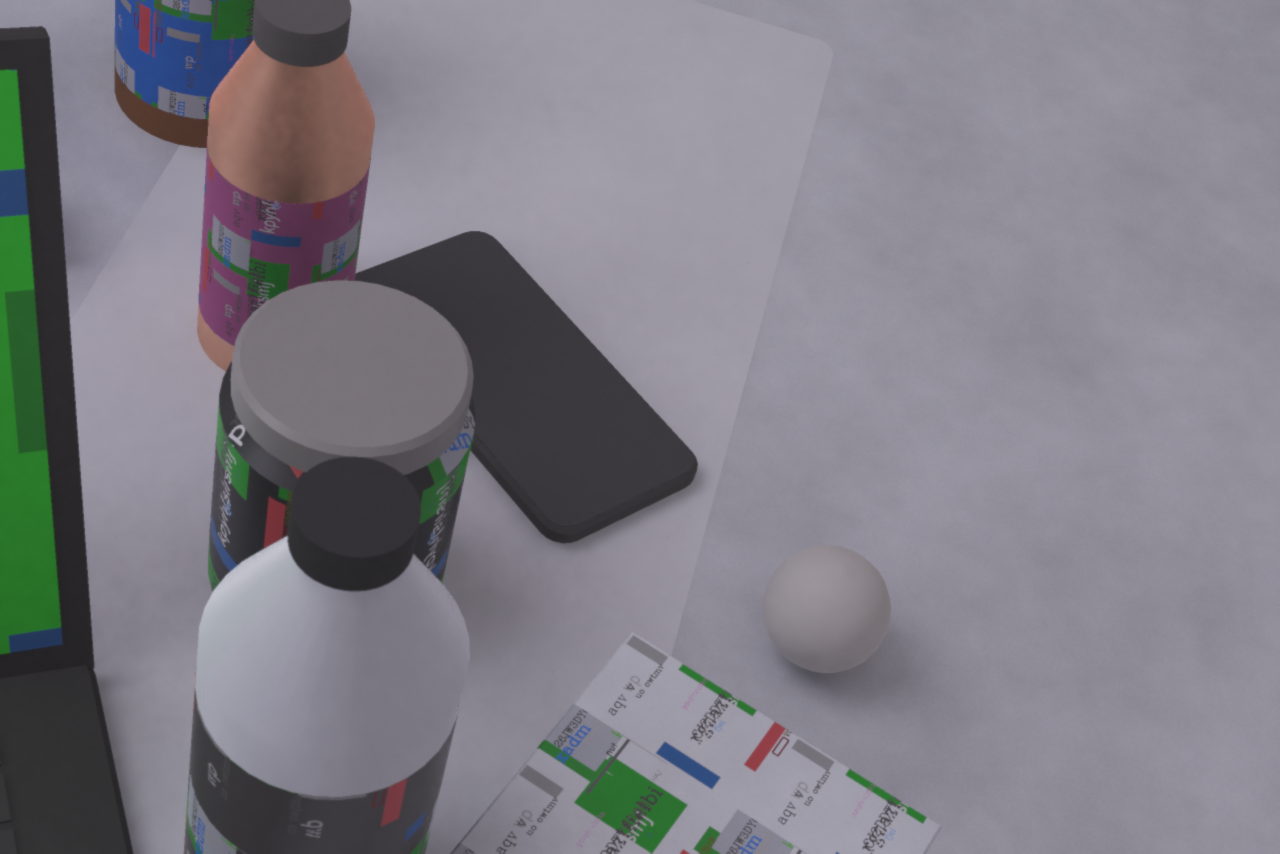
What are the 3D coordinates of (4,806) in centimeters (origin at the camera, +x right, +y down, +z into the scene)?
(-18.3, 10.9, 58.9)

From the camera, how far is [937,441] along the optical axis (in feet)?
2.56

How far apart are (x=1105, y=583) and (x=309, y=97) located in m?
0.34

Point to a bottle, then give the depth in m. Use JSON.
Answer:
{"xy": [282, 168], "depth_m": 0.656}

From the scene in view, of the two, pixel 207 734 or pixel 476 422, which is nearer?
pixel 207 734

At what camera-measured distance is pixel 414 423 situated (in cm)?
59.2

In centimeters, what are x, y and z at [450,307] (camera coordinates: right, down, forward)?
(-7.1, -4.5, 76.4)

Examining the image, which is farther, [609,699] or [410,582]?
[609,699]

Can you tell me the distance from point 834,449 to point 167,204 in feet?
0.89

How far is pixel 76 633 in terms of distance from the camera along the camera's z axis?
620 millimetres

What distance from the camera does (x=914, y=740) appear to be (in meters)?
0.69

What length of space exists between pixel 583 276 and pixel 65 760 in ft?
0.96

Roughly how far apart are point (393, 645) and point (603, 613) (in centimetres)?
21.1

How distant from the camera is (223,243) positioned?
69.0cm

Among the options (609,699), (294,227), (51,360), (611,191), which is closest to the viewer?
(51,360)

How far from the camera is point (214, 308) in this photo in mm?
715

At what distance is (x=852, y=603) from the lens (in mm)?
667

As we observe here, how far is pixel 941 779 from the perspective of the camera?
0.68 m
